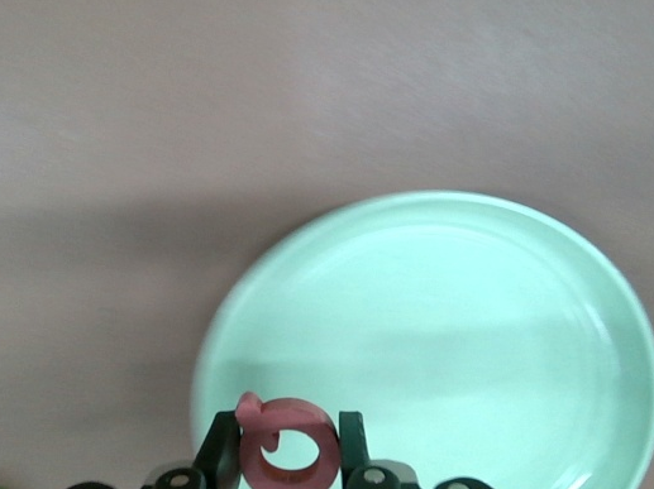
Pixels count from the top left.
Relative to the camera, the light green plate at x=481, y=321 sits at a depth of 22.2 cm.
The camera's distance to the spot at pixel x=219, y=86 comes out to 20.8 cm.
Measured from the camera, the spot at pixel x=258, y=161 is 21.4 cm away.
